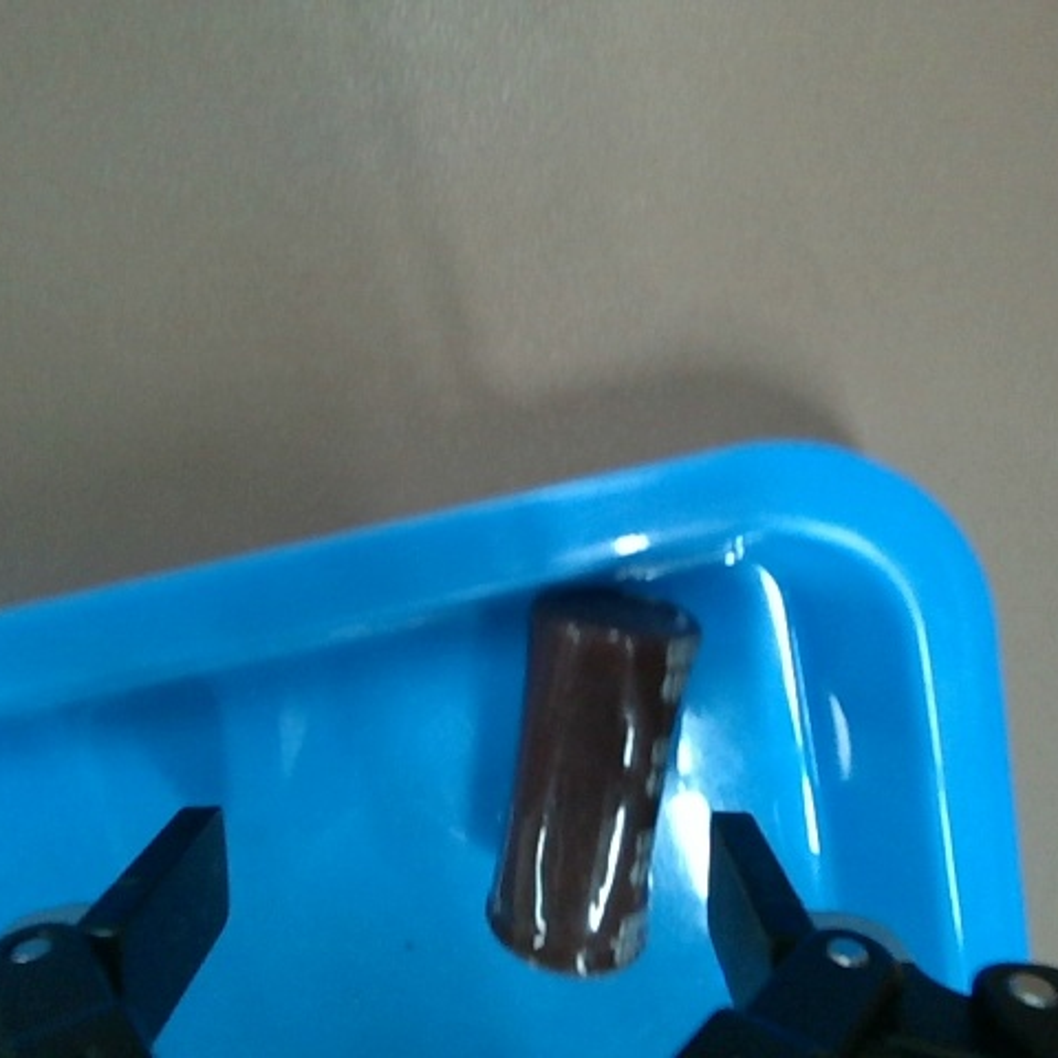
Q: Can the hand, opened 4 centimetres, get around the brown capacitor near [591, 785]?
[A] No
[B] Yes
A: B
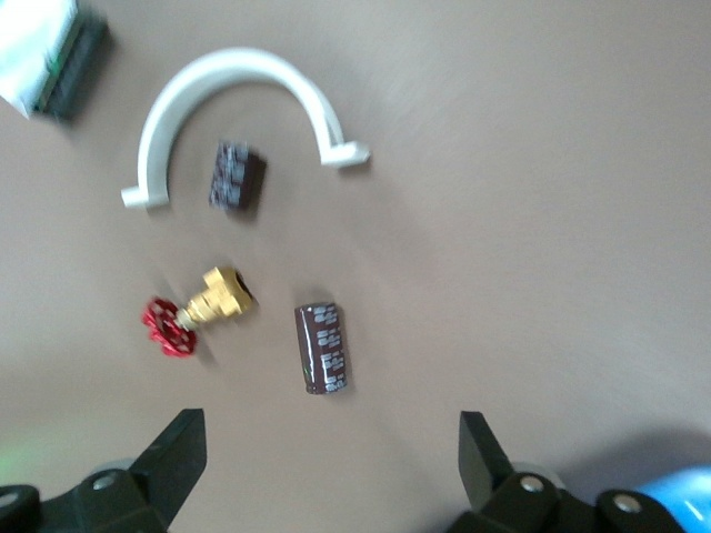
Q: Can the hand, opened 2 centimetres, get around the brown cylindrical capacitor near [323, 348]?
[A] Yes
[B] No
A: B
